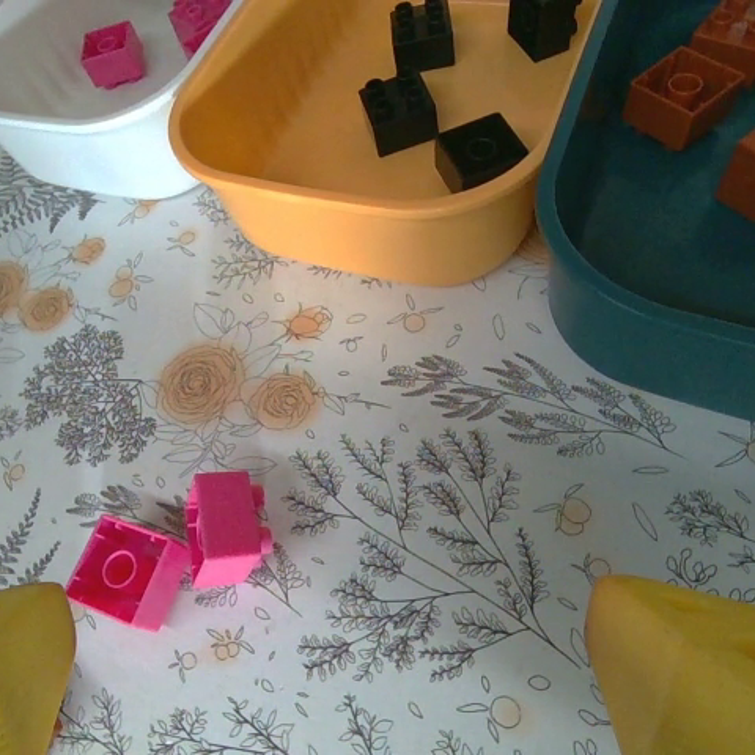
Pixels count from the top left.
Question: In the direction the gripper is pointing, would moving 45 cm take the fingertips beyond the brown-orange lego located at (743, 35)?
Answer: Yep

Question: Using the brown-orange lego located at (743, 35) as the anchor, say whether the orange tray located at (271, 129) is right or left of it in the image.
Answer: Left

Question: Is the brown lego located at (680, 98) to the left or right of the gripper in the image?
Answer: Right

